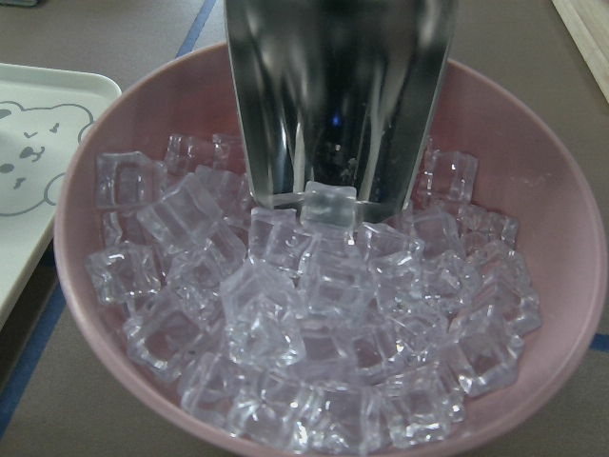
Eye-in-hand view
**Question:** What does the ice located at column 131, row 180 measure across? [centimeters]
**Answer:** 2.9

**Question:** At what distance from the camera does the ice located at column 131, row 180 appear? [centimeters]
**Answer:** 18.9

